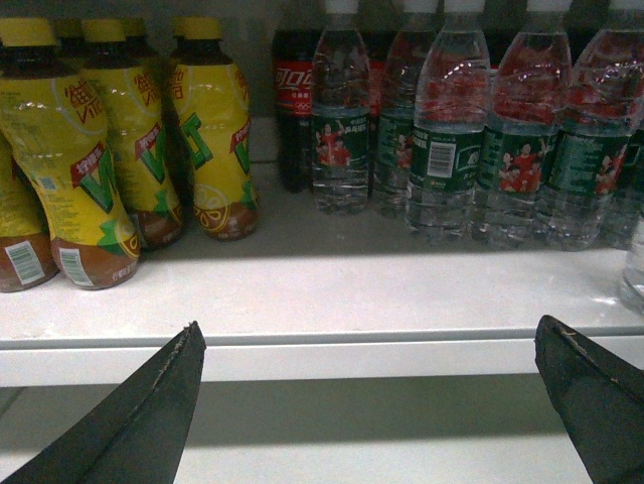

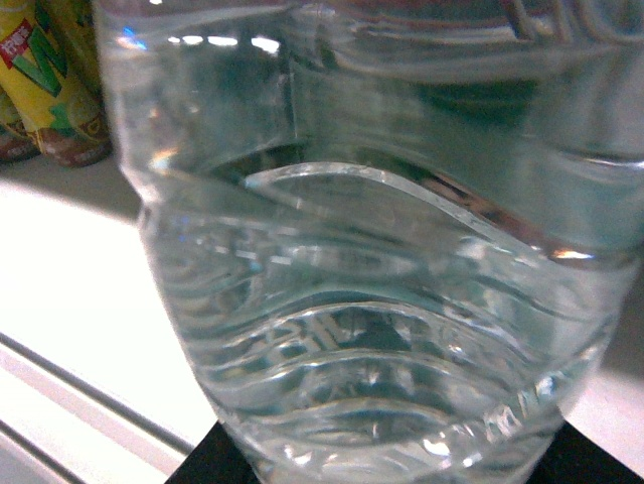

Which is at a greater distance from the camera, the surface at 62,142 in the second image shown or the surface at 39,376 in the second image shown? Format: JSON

{"estimate": "surface at 62,142 in the second image shown"}

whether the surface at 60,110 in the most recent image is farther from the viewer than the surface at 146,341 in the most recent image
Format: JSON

{"estimate": true}

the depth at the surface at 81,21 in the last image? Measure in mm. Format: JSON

{"estimate_mm": 348}

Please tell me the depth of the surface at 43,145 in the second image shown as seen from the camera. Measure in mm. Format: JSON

{"estimate_mm": 358}

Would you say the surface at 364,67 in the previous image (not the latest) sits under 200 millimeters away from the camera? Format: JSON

{"estimate": false}

